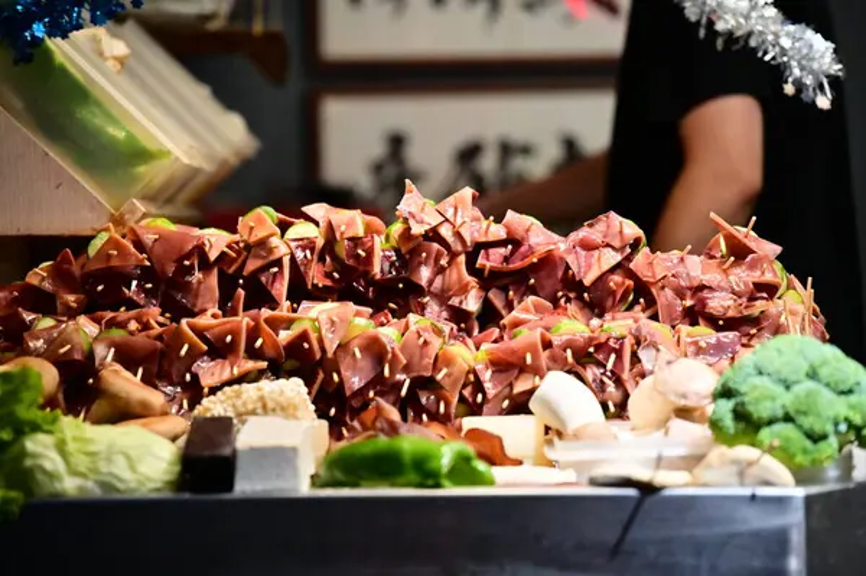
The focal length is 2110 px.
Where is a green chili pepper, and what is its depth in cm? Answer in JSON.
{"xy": [404, 465], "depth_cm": 127.9}
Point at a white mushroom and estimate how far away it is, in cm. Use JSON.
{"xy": [741, 468], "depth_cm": 125.5}
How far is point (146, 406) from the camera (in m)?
1.399
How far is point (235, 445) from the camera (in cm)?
126.9
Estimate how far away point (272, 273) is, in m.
1.508
